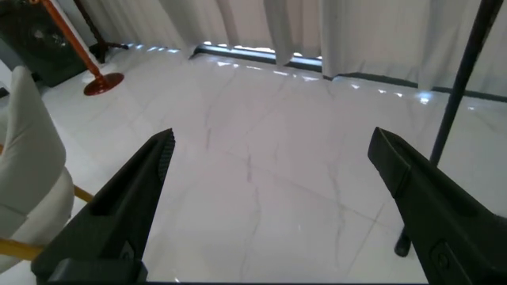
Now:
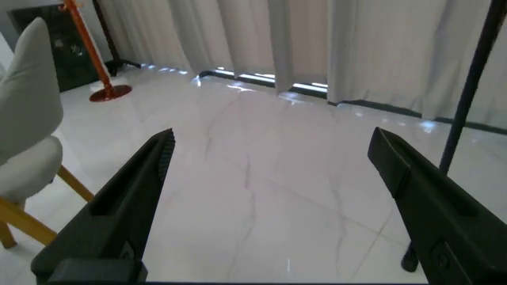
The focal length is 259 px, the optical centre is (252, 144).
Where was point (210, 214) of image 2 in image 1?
[218, 213]
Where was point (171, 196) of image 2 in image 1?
[180, 197]
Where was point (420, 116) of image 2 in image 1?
[416, 87]
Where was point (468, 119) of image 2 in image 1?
[466, 89]
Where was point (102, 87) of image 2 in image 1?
[94, 78]
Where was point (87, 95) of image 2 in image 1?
[81, 88]
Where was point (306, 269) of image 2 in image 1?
[309, 260]
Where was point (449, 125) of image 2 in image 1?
[446, 95]
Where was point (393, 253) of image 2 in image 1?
[387, 240]
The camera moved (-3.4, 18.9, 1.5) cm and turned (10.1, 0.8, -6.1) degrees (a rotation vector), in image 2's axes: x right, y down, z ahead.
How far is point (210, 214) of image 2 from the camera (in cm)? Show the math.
Match in image 1: (218, 213)
Lens distortion: small
Without the rotation = (218, 213) rotated by (-10.1, -0.8, 6.1) degrees = (202, 260)
Disparity in y = 260 − 214 = 46 px
Pixels from centre = 260 − 144 = 116 px
Depth = (focal length × move down − pixels from centre × move ahead) ÷ disparity = (259 × 18.9 − 116 × 1.5) ÷ 46 = (4895.1 − 174) ÷ 46 = 4721.1 ÷ 46 = 102.6 cm
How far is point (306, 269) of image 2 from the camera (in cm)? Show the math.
Match in image 1: (309, 260)
Lens distortion: small
Without the rotation = (309, 260) rotated by (-10.1, -0.8, 6.1) degrees = (295, 326)
Disparity in y = 326 − 269 = 57 px
Pixels from centre = 326 − 144 = 182 px
Depth = (focal length × move down − pixels from centre × move ahead) ÷ disparity = (259 × 18.9 − 182 × 1.5) ÷ 57 = (4895.1 − 273) ÷ 57 = 4622.1 ÷ 57 = 81.1 cm
